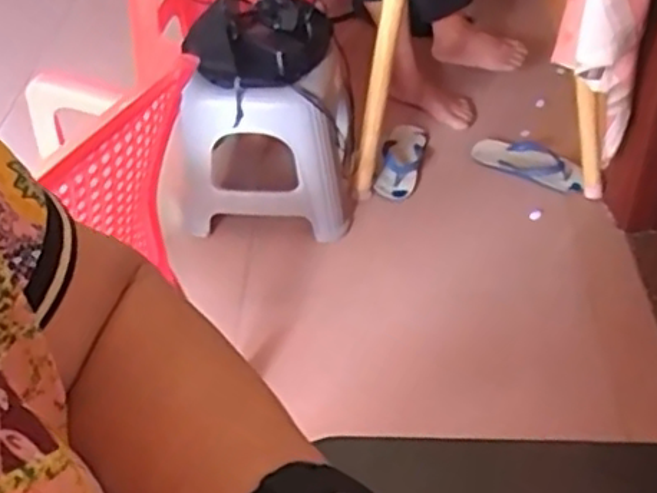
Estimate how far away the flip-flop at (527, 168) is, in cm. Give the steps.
Edge pixels: (473, 145), (582, 183)
Physical size: about 24.3 cm
Size in pixels = sqrt((582 - 473)^2 + (183 - 145)^2) = 115 px
Focal length: about 800 px
Distance from the camera = focal length * physical size / size in pixels = 800 * 24.3 / 115 = 169.0 cm
